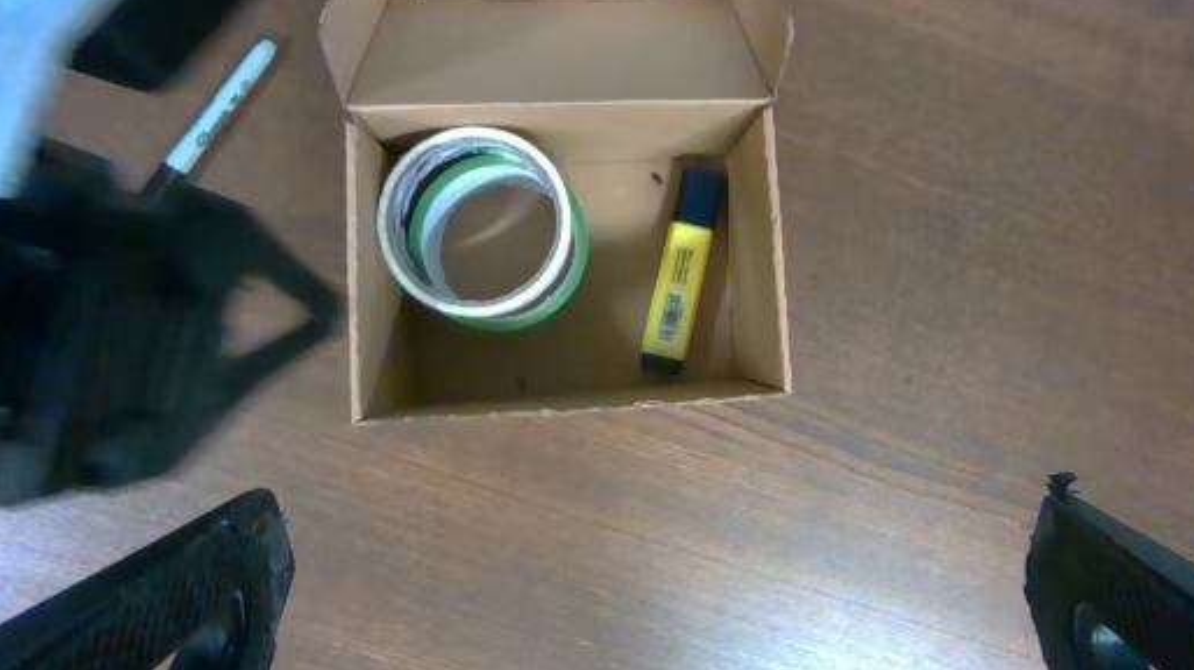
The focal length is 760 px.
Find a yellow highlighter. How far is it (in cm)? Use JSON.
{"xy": [701, 184], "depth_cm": 43.4}
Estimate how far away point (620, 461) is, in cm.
42.9
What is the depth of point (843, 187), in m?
0.458
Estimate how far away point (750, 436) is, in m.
0.439
